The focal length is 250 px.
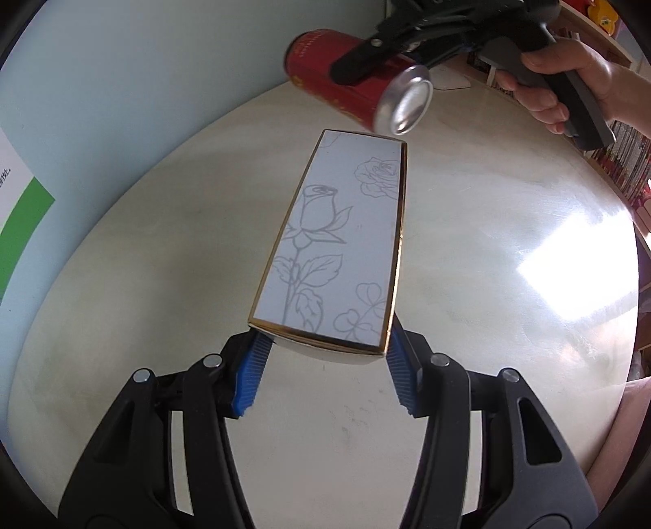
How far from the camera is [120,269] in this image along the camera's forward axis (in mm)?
227

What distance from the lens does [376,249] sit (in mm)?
90

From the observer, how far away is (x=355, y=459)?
0.137m

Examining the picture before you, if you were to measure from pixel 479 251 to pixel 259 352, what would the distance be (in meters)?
0.211

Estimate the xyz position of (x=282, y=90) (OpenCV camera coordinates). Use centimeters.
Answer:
(-7.8, -29.8, 37.2)

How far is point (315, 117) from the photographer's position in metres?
0.319

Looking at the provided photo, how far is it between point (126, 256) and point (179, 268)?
9.8 cm

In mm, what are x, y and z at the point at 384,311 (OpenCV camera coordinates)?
(19, 18, 80)

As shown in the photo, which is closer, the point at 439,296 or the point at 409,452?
the point at 409,452

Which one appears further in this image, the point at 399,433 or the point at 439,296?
the point at 439,296

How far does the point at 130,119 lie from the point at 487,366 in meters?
0.493

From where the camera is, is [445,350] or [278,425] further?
[445,350]

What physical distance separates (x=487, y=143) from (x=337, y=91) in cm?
26.1

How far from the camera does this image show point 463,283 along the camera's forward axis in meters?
0.194

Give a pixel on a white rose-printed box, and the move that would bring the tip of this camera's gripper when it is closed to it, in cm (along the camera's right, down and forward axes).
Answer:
(338, 244), offset (0.5, -3.9, -3.9)

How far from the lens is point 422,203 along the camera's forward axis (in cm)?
23.5

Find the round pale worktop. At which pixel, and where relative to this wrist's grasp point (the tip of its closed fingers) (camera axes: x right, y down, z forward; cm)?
(509, 326), offset (16.1, 2.6, 4.0)

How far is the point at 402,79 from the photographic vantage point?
11.6 cm

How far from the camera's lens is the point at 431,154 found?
0.266 metres
